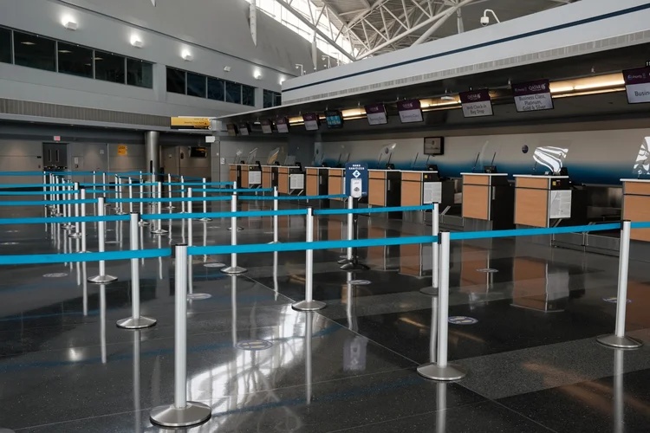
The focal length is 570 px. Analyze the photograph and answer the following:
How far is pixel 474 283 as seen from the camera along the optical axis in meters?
7.57

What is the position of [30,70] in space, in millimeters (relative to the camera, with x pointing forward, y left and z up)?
(19938, 10289, 5107)

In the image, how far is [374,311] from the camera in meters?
6.13

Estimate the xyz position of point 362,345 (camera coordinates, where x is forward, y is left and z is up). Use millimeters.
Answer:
(4930, -326, -1120)

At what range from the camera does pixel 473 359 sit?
4609 mm

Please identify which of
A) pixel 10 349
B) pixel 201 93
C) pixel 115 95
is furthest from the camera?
pixel 201 93

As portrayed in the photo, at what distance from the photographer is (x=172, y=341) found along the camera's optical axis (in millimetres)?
5031

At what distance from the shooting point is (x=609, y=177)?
12547mm

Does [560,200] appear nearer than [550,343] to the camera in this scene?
No

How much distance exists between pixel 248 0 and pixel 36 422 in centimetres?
3095

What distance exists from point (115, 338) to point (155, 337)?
0.34 metres

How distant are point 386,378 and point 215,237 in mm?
8163

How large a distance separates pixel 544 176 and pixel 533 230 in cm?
630

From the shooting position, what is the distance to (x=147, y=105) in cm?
2500

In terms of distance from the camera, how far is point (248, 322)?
18.5ft

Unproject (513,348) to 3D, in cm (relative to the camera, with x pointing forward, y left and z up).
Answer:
(491, -162, -114)

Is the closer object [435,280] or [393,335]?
[393,335]

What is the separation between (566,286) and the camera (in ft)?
24.4

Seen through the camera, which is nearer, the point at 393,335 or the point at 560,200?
the point at 393,335

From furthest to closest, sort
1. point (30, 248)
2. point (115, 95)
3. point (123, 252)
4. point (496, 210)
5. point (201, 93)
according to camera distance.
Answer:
1. point (201, 93)
2. point (115, 95)
3. point (496, 210)
4. point (30, 248)
5. point (123, 252)

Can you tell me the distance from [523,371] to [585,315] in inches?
80.0

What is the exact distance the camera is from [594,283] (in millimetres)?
7621

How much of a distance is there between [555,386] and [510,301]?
2552 mm
